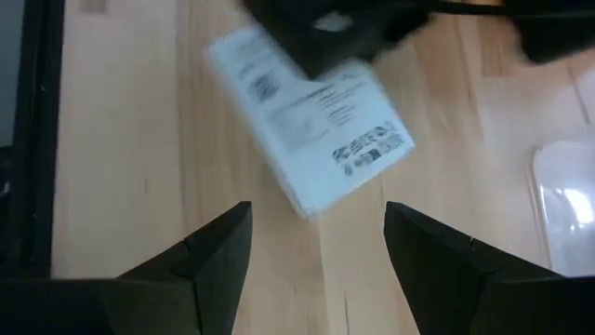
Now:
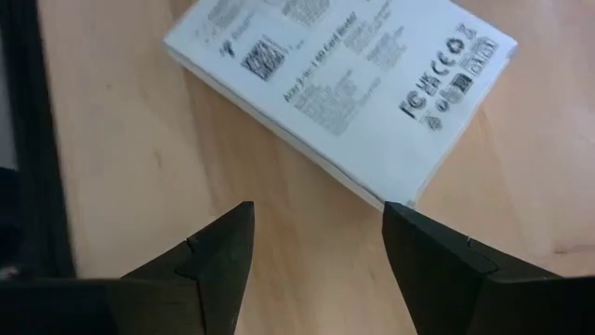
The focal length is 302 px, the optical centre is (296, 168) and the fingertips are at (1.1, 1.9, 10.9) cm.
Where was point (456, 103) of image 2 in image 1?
[366, 165]
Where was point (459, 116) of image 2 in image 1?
[365, 173]
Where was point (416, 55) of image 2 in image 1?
[356, 125]
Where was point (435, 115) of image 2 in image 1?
[350, 166]
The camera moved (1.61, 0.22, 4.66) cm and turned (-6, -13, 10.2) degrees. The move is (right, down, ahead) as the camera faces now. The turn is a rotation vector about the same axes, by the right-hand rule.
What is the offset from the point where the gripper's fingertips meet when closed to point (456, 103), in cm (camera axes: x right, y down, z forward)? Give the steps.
Match in image 1: (366, 165)
Lens distortion: small
Corrected for the turn = (366, 165) rotated by (6, 13, -10.2) degrees = (440, 112)
Shift in x = 440 − 456 = -16 px
Pixels from centre = 440 − 296 = 144 px
Depth = (focal length × move right − pixels from centre × move ahead) ÷ shift = (302 × 1.61 − 144 × 4.66) ÷ (-16) = (486.22 − 671.04) ÷ (-16) = -184.82 ÷ (-16) = 11.6 cm
Right of the camera = (x − centre x) × depth ÷ focal length = (456 − 296) × 11.6 ÷ 302 = 6.1 cm
Down from the camera = (y − centre y) × depth ÷ focal length = (103 − 168) × 11.6 ÷ 302 = -2.5 cm
From the fingertips = (right, down, depth) − fingertips = (6.1, -2.5, 11.6) − (1.1, 1.9, 10.9) = (5.0, -4.4, 0.7) cm
Is that point where the fingertips would close? no
